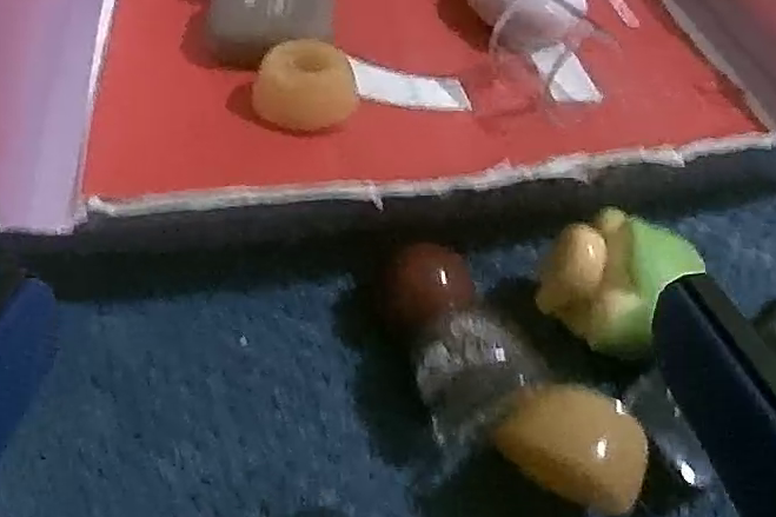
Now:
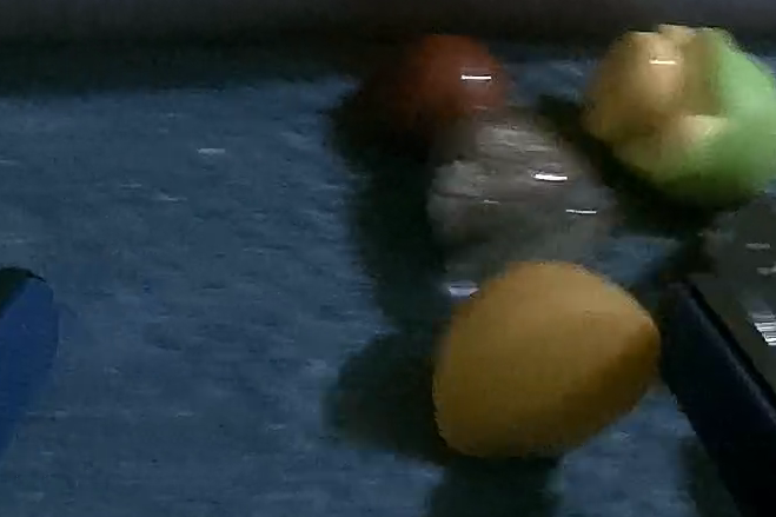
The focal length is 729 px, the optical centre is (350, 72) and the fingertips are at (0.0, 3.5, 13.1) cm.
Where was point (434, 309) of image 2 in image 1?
[419, 451]
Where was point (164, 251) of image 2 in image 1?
[210, 419]
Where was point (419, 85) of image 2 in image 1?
[401, 287]
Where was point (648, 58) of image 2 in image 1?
[582, 247]
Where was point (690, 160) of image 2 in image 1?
[613, 330]
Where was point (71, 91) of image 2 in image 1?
[130, 296]
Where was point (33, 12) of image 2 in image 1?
[99, 247]
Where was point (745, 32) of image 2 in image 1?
[696, 195]
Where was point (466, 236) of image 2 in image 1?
[444, 398]
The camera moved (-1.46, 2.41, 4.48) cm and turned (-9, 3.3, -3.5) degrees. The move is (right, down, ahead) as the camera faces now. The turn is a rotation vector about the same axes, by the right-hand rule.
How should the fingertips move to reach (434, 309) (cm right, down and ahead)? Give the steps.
Same point in image 1: (419, 451)
Lens distortion: significant, but it mostly cancels in the depth
Without the rotation = (419, 451) rotated by (9, -3.3, 3.5) degrees = (355, 317)
Disparity in x = 355 - 434 = -79 px
Pixels from centre = 355 - 350 = 5 px
Depth = (focal length × move right - pixels from centre × move ahead) / disparity = (729 × (-1.46) - 5 × 4.48) / (-79) = (-1064.34 - 22.4) / (-79) = -1086.74 / (-79) = 13.8 cm
Right of the camera ≈ 1.7 cm
Down from the camera ≈ 4.7 cm
From the fingertips = (right, down, depth) - fingertips = (1.7, 4.7, 13.8) - (0.0, 3.5, 13.1) = (1.7, 1.2, 0.7) cm
Would closing now pinch that exact spot? maybe
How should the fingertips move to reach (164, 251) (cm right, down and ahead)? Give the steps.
Same point in image 1: (210, 419)
Lens distortion: too large to triangulate
Estimated depth ≈ 12.6 cm
Right of the camera ≈ -3.4 cm
Down from the camera ≈ 3.2 cm
From the fingertips = (right, down, depth) - fingertips = (-3.4, 3.2, 12.6) - (0.0, 3.5, 13.1) = (-3.4, -0.3, -0.5) cm
Would closing now pinch that exact spot? maybe
